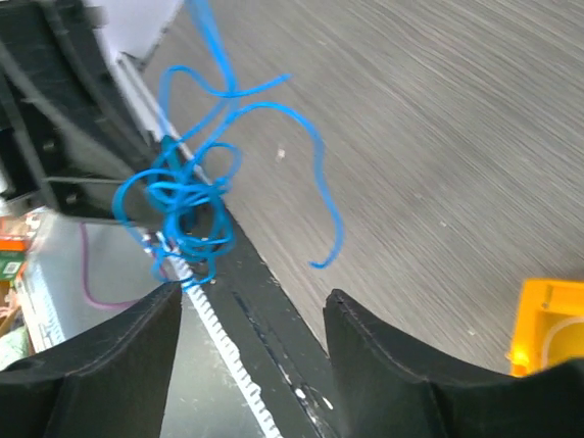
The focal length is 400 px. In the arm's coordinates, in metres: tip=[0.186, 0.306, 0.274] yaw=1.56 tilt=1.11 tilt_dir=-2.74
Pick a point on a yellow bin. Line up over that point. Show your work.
Yellow bin: at (548, 334)
Where the gripper would land: (440, 287)
Error right in the picture ≈ 0.078 m
Error up in the picture ≈ -0.031 m
Picture right, in the arm's axes = (cos(yaw), sin(yaw)) = (cos(1.56), sin(1.56)) = (0.011, 1.000)
Picture up, in the arm's axes = (-sin(yaw), cos(yaw)) = (-1.000, 0.011)
Move = error right · picture right + error up · picture up = 0.078 · (0.011, 1.000) + (-0.031) · (-1.000, 0.011) = (0.032, 0.078) m
New position = tip + move = (0.186, 0.306) + (0.032, 0.078) = (0.218, 0.384) m
Distance to move = √(0.032² + 0.078²) = 0.084 m
Lined up before the move (within 0.02 m)? 0.084 ≥ 0.02, so no
